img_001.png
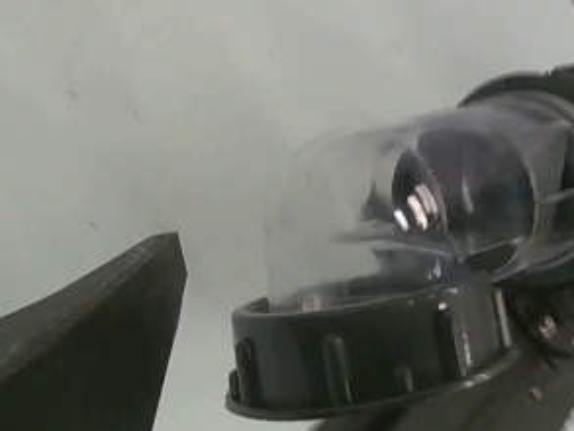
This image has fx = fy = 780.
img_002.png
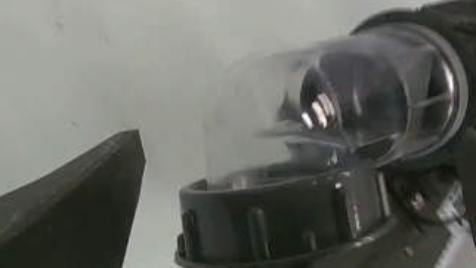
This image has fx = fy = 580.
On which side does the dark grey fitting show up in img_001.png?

Right

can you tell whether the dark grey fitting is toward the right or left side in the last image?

Right

